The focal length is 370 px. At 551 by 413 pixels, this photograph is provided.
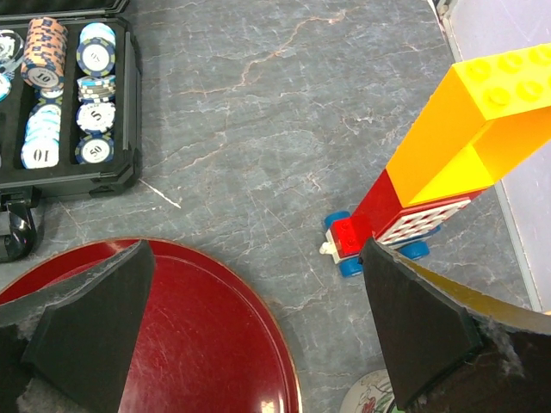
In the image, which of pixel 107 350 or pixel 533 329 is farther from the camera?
pixel 107 350

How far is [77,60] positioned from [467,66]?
1.263 ft

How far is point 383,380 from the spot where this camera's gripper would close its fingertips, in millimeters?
209

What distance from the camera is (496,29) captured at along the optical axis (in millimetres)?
480

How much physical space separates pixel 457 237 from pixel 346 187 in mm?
126

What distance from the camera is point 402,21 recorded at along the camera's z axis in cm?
51.7

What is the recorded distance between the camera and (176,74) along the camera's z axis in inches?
18.00

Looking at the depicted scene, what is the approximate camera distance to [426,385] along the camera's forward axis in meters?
0.095

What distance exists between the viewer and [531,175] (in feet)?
1.407

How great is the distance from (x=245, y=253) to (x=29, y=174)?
21.7cm

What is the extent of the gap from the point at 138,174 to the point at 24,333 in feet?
1.110

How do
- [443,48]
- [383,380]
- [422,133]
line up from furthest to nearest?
[443,48]
[383,380]
[422,133]

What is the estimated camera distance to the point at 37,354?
2.78 inches

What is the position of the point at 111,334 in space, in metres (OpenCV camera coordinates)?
(-0.048, 0.037, 0.106)

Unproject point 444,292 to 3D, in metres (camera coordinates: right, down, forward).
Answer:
(0.041, 0.021, 0.093)

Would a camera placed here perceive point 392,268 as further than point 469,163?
No

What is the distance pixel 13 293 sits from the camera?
322 millimetres

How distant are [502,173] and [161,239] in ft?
0.906

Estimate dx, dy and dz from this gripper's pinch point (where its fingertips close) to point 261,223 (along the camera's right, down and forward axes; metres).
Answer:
(-0.008, 0.000, 0.238)

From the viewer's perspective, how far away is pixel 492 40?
1.598ft

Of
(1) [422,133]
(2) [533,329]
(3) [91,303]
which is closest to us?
(2) [533,329]

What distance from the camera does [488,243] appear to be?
0.396 m

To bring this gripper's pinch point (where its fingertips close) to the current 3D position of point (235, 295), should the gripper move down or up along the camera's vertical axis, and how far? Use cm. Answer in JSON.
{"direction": "down", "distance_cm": 6.7}

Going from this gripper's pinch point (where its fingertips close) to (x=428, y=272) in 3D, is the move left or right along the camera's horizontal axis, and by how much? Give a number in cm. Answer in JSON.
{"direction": "right", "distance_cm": 5.2}

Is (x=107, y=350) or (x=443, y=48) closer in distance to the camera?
(x=107, y=350)

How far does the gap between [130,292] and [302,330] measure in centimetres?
25.5

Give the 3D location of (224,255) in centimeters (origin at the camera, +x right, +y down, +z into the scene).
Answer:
(-5.2, 4.9, 37.2)
